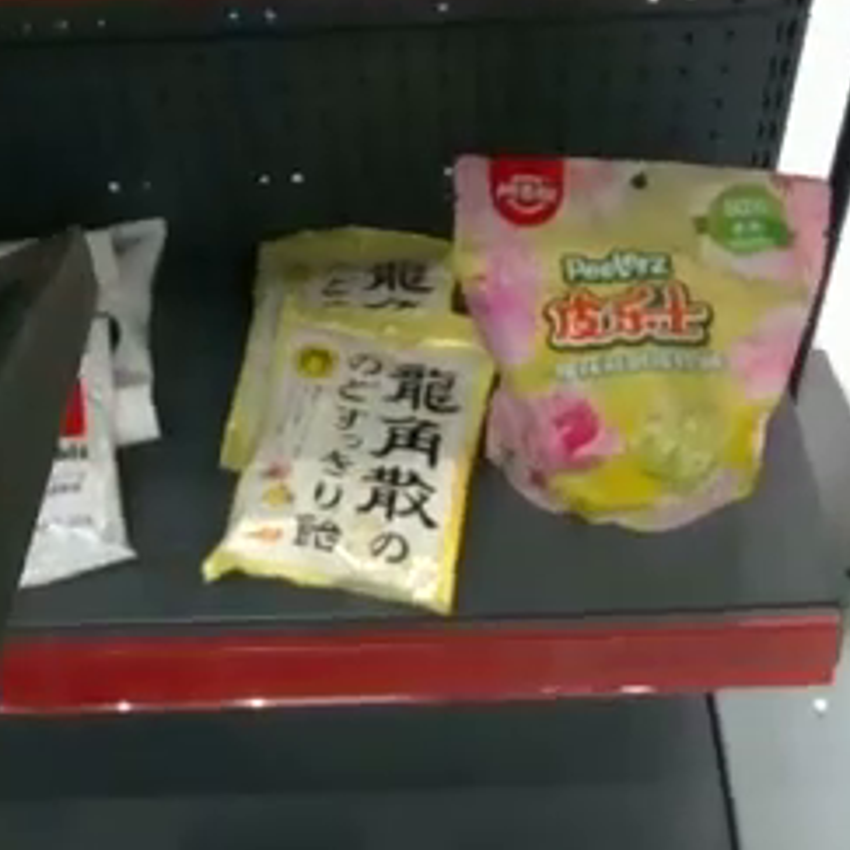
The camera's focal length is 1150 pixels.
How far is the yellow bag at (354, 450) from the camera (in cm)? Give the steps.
Physical span ≈ 11.6 cm
Endpoints: (263, 434), (469, 471)
Span in pixels = √((469 − 263)² + (471 − 434)²) = 209 px
Depth = focal length × physical span ÷ span in pixels = 1150 × 11.6 ÷ 209 = 63.8 cm
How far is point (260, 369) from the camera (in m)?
0.689
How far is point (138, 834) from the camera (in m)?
0.909
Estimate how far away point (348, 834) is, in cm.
90.7
